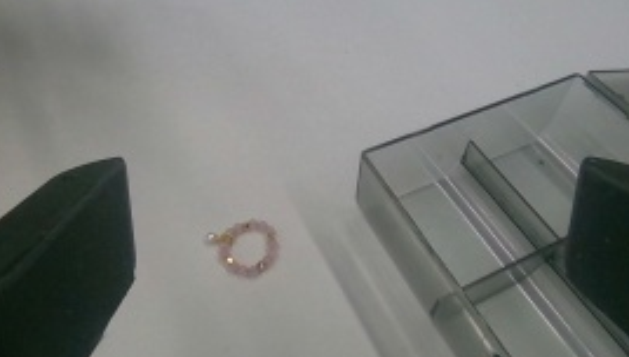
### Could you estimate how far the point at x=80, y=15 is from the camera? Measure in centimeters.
32.8 centimeters

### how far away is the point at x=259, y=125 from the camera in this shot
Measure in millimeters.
277 millimeters

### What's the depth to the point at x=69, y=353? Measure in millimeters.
73 millimeters

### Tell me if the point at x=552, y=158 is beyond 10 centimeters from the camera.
Yes

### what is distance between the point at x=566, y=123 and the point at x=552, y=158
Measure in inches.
0.8 inches

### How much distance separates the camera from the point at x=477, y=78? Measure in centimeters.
31.0 centimeters

